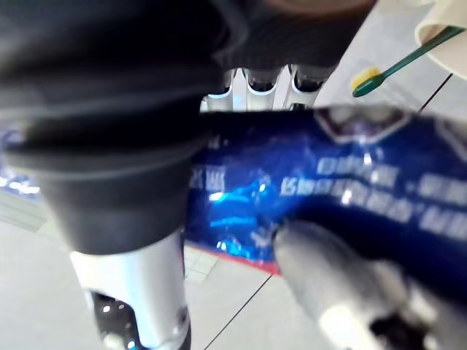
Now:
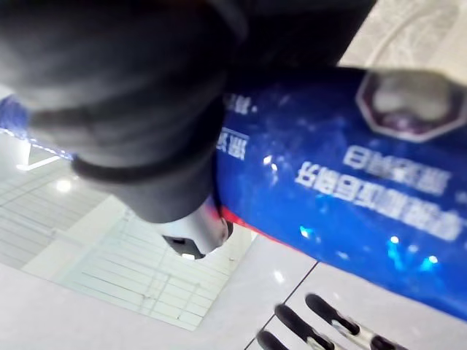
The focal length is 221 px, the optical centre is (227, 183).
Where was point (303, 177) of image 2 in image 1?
moved
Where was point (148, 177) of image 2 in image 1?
moved
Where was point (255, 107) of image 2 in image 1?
moved
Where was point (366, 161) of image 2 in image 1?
moved
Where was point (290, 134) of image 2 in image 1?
moved
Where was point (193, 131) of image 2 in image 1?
moved
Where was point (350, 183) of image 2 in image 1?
moved
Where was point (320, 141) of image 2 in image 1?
moved
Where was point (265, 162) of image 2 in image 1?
moved
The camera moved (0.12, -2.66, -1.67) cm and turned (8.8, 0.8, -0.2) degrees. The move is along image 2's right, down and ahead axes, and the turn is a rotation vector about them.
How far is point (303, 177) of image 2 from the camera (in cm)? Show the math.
Match in image 1: it moved, so can't triangulate
Depth ≈ 6.3 cm
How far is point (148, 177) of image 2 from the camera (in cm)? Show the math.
Match in image 1: it moved, so can't triangulate
Depth ≈ 7.0 cm
